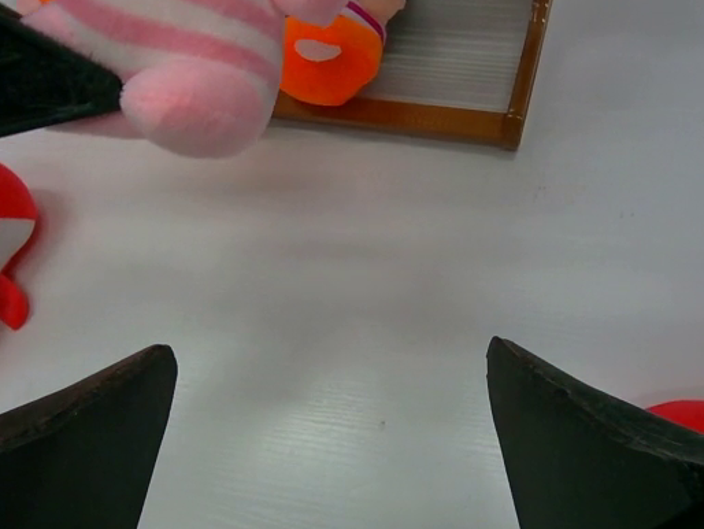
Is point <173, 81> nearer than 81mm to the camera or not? no
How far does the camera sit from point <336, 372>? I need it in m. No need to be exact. I'd estimate 0.36m.
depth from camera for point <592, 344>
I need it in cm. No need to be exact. Somewhere near 34cm.
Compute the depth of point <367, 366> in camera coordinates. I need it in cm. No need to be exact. I'd say 36cm.
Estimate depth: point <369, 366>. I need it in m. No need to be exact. 0.36m, roughly.
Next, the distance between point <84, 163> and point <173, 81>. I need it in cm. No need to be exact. roughly 35cm
